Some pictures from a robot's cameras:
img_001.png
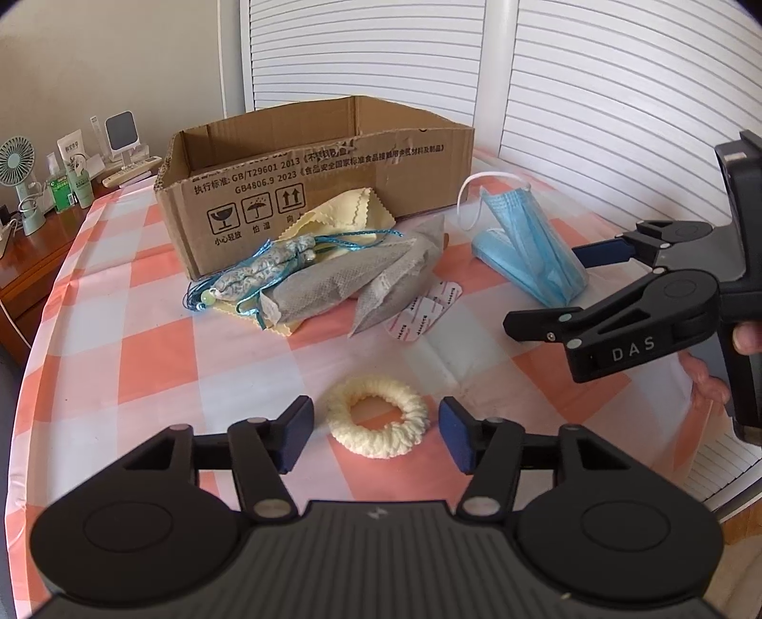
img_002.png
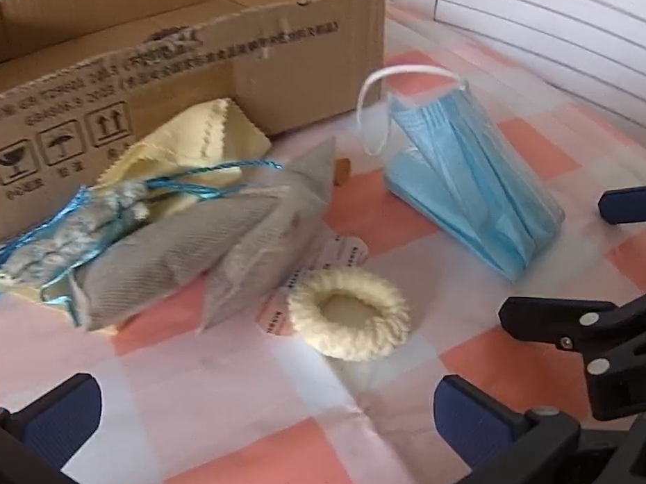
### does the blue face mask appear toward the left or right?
right

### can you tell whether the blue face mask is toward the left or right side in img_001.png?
right

